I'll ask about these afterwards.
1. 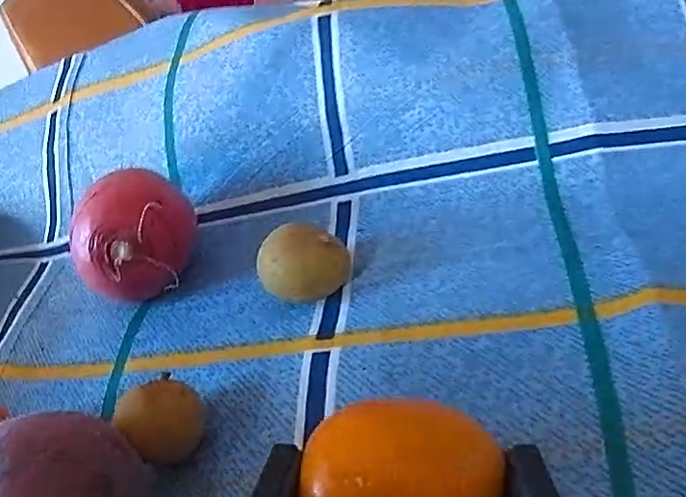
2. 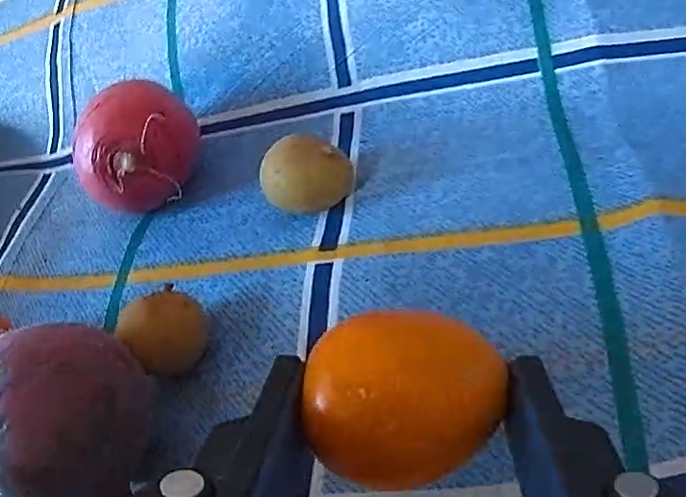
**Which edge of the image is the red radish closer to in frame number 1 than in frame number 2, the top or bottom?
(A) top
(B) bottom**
(B) bottom

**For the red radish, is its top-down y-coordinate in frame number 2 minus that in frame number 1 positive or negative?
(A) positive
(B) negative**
(B) negative

